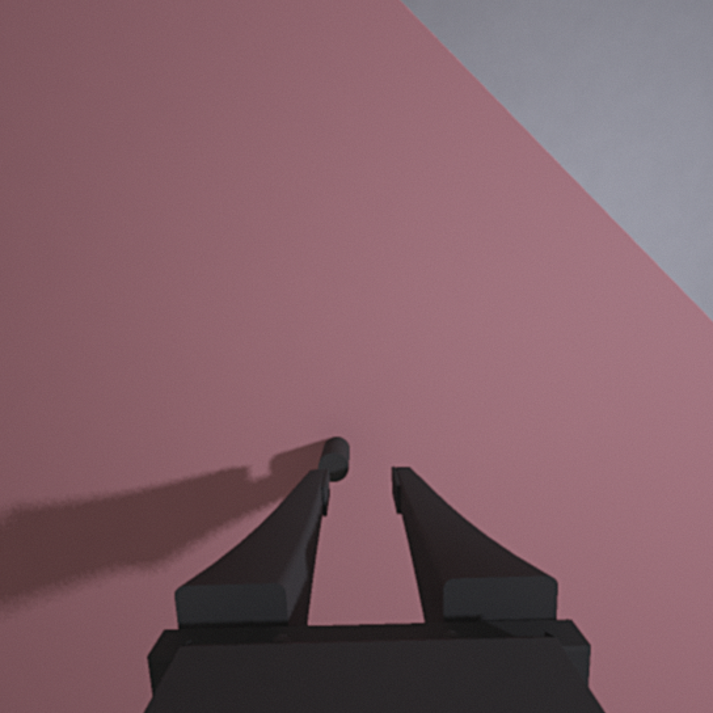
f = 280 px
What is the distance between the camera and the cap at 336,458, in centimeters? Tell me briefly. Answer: Roughly 15 centimetres from the viewpoint.
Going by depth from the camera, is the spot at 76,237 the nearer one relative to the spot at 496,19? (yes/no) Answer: yes
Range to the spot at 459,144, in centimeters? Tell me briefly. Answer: Close to 15 centimetres.
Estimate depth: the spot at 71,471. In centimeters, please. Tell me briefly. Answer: Roughly 17 centimetres.
